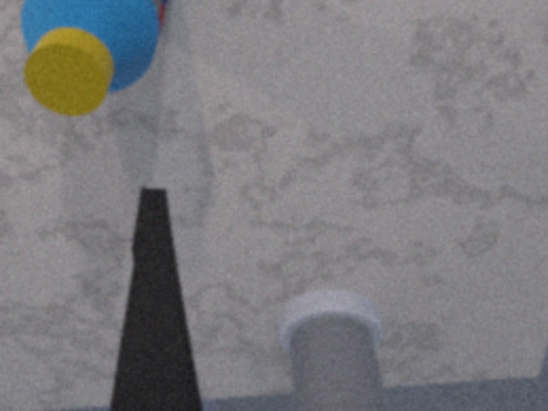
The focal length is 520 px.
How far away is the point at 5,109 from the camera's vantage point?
32.1 cm

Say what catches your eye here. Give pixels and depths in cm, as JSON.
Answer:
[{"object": "bottle", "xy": [98, 13], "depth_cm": 18.2}]

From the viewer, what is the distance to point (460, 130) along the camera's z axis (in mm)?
356

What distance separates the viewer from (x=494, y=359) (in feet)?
1.81

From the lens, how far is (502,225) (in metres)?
0.42

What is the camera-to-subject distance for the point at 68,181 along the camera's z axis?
36.7 cm

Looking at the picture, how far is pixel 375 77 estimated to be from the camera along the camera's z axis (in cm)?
32.3
